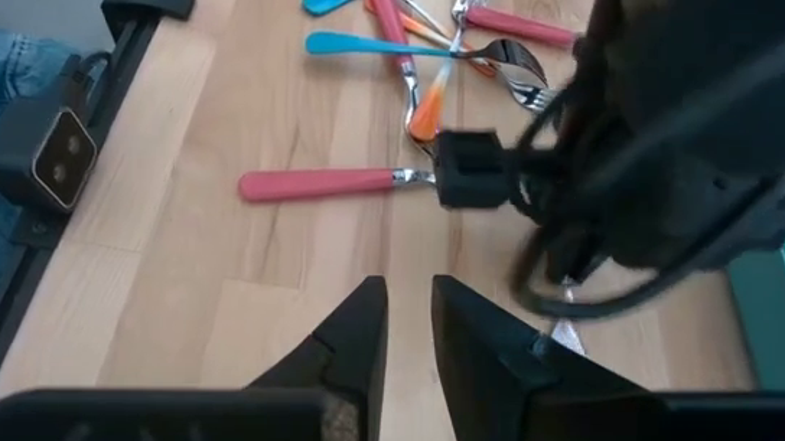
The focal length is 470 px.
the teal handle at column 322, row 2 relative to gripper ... left: 1.7 in, up: 3.2 in, forward: 11.9 in
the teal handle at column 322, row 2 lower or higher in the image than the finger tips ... higher
